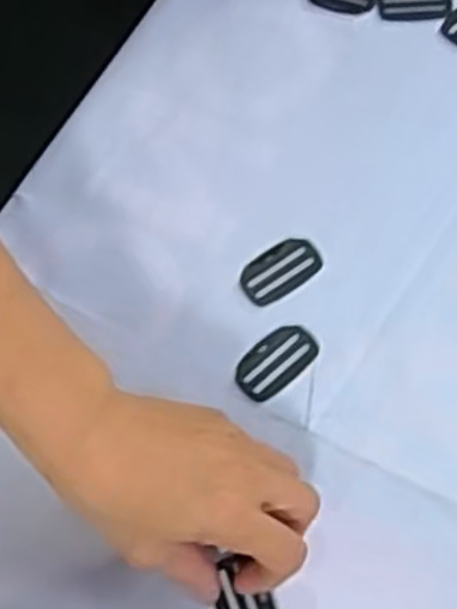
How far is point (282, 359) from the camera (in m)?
0.473
